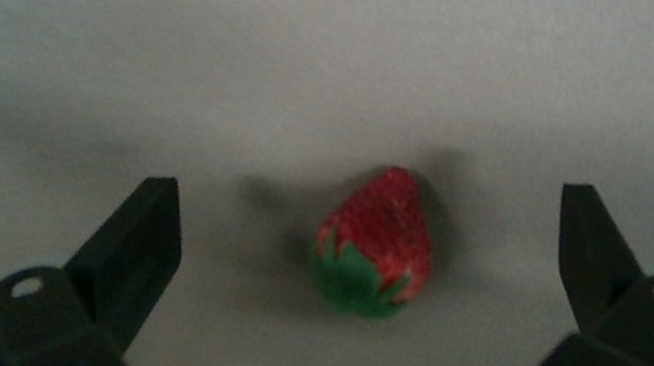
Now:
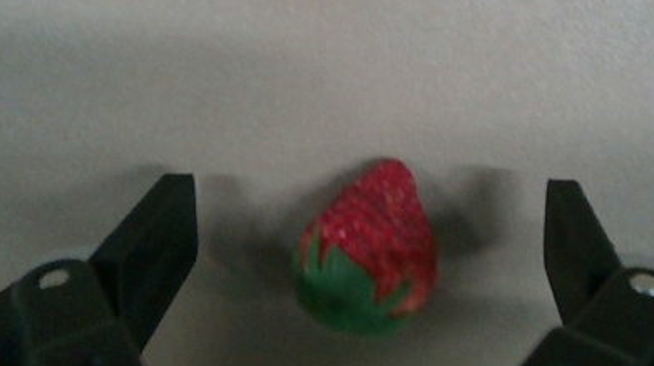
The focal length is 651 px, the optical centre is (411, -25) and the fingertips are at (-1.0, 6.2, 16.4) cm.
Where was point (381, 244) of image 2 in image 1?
[388, 242]
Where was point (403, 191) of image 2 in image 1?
[408, 197]
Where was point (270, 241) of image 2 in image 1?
[283, 225]
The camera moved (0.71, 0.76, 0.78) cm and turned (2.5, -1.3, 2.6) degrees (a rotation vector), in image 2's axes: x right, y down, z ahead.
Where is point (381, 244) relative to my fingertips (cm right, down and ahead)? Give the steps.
Match in image 1: (388, 242)
Lens distortion: small
Without the rotation = (388, 242) rotated by (-2.5, 1.3, -2.6) degrees = (415, 276)
Shift in x = 415 - 381 = 34 px
Pixels from centre = 415 - 411 = 4 px
Depth = (focal length * move right - pixels from centre * move ahead) / shift = (651 * 0.71 - 4 * 0.78) / 34 = (462.21 - 3.12) / 34 = 459.09 / 34 = 13.5 cm
Right of the camera = (x - centre x) * depth / focal length = (381 - 411) * 13.5 / 651 = -0.6 cm
Down from the camera = (y - centre y) * depth / focal length = (244 - (-25)) * 13.5 / 651 = 5.6 cm
Offset = (right, down, depth) - fingertips = (-0.6, 5.6, 13.5) - (-1.0, 6.2, 16.4) = (0.4, -0.6, -2.9) cm
Is that point where the fingertips would close? maybe
